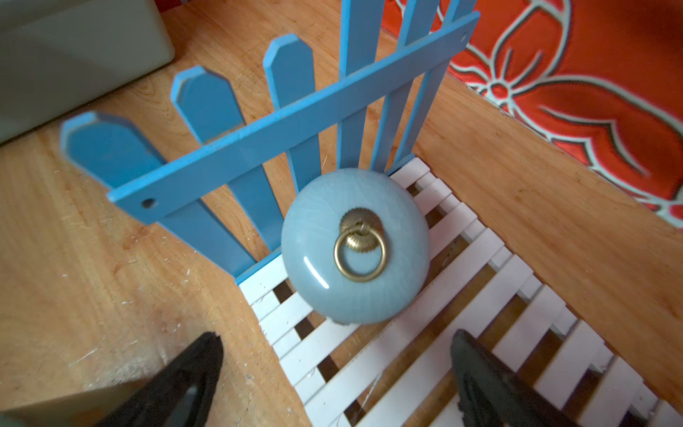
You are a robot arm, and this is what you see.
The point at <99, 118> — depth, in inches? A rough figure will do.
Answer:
~3 in
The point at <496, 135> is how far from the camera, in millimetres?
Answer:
~302 mm
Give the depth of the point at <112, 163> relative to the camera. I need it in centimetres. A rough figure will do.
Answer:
~9 cm
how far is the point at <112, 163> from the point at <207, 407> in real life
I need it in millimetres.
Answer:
~89 mm
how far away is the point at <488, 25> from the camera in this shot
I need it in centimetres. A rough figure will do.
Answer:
~31 cm
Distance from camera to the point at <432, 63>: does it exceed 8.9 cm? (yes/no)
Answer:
Yes
